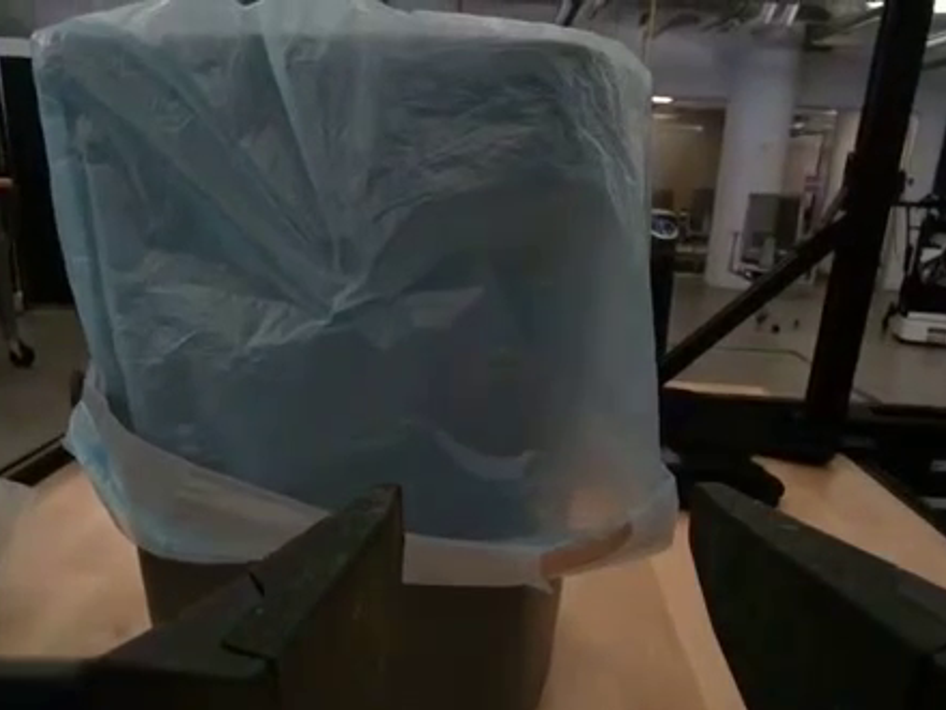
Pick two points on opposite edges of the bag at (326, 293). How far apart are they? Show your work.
Physical size ~ 20.4 cm
Endpoints: (79, 310), (648, 272)
Apparent size = sqrt((648 - 79)**2 + (310 - 272)**2) = 570 px
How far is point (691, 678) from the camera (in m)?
0.355
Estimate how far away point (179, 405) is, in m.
0.240
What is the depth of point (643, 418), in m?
0.253
